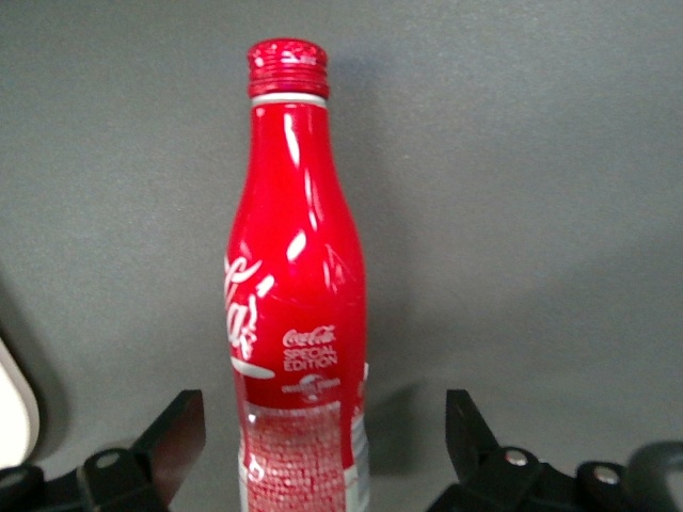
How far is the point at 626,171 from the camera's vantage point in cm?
16.3

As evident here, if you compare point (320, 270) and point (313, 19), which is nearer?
point (320, 270)

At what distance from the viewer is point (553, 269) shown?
0.559 ft

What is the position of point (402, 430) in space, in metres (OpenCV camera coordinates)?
(0.025, 0.078, 0.184)

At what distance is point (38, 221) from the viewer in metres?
0.184

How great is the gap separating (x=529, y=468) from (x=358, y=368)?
0.063 m

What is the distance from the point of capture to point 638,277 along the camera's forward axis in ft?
0.551

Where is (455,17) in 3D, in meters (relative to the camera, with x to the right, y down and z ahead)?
(0.043, -0.095, 0.161)

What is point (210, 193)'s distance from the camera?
0.177m

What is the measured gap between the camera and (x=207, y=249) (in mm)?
180

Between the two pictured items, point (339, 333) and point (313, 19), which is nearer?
point (339, 333)

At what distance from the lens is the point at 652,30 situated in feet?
0.512

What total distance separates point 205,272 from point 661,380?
0.201m

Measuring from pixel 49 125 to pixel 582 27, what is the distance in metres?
0.224

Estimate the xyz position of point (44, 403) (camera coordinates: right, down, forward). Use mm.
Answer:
(-144, 70, 195)

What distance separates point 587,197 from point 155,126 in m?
0.183

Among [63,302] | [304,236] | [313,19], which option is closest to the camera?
[304,236]

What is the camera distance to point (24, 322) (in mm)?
190

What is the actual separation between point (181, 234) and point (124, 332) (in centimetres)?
5.4

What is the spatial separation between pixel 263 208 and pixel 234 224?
0.015 metres

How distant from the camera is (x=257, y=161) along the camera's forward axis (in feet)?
0.439

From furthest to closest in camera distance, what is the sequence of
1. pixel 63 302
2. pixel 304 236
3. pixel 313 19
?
pixel 63 302, pixel 313 19, pixel 304 236
